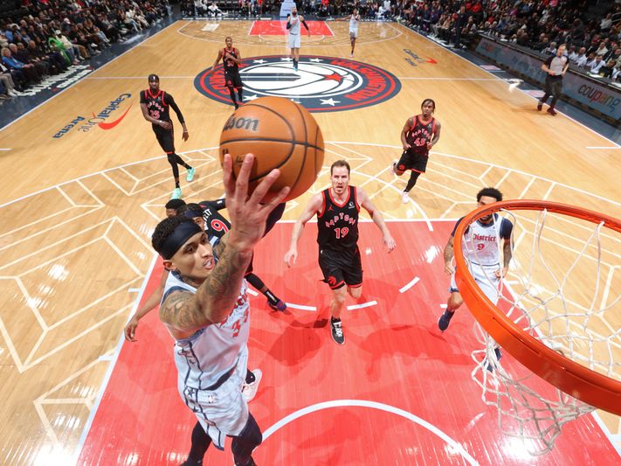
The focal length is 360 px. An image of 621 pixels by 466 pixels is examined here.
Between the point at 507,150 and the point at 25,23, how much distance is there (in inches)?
626

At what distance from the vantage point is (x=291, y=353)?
3.75m

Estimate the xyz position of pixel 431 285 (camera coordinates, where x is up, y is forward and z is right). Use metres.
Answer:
(-0.67, 4.63, 1.54)

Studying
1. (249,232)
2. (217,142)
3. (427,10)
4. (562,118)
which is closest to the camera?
(249,232)

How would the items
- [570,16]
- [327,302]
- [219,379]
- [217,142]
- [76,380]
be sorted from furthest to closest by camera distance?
1. [570,16]
2. [217,142]
3. [327,302]
4. [76,380]
5. [219,379]

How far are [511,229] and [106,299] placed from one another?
4.55 metres

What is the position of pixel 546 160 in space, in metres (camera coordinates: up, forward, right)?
(1.54, 7.71, 5.02)

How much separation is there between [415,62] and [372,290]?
1314 centimetres

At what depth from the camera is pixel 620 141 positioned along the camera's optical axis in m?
8.74

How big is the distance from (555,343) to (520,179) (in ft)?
14.8

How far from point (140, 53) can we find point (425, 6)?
1680 centimetres

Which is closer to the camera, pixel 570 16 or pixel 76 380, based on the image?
pixel 76 380

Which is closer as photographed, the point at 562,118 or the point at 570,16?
the point at 562,118

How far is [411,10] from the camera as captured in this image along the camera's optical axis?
22.9m

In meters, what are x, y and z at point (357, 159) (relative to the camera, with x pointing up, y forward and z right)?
(1.52, 7.49, 0.98)

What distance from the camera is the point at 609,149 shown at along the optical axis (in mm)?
8285

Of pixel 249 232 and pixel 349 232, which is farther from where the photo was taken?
pixel 349 232

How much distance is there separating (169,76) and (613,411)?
44.8 feet

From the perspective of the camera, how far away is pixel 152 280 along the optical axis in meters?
4.58

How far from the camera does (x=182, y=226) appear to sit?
1.89 metres

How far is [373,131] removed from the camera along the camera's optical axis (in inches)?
345

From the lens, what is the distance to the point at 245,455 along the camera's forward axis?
2478 mm

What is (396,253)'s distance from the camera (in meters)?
5.13
